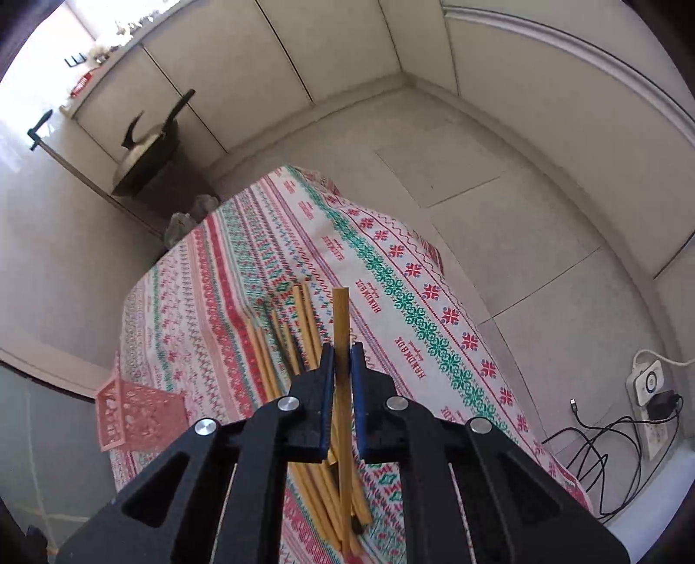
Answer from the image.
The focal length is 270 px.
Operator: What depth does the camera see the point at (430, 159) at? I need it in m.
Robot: From the lens, the point at (430, 159) is about 0.65 meters away.
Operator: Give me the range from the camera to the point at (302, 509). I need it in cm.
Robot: Relative to the camera, the point at (302, 509) sits at a depth of 17 centimeters.
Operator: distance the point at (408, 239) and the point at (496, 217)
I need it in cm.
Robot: The segment joining the point at (408, 239) and the point at (496, 217) has a length of 39 centimeters.
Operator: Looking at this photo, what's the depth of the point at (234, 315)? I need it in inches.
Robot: The range from the camera to the point at (234, 315) is 11 inches.
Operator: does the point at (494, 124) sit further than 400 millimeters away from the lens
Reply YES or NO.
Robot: YES.
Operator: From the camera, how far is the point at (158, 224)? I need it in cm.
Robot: Along the camera's viewing axis, the point at (158, 224) is 81 centimeters out.
